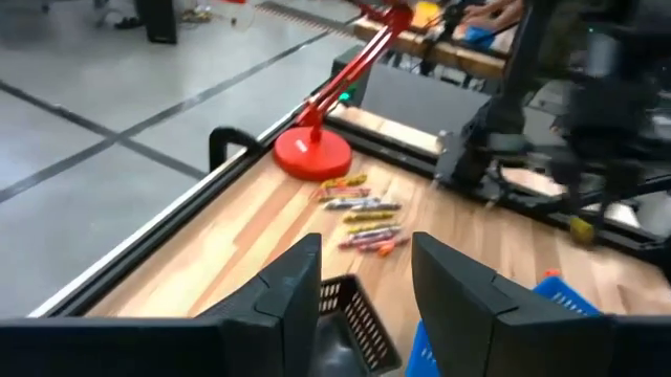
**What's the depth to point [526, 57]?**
Approximately 53.2 centimetres

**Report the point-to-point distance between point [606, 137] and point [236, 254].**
Approximately 42.7 centimetres

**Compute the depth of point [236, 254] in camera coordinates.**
Approximately 45.3 centimetres

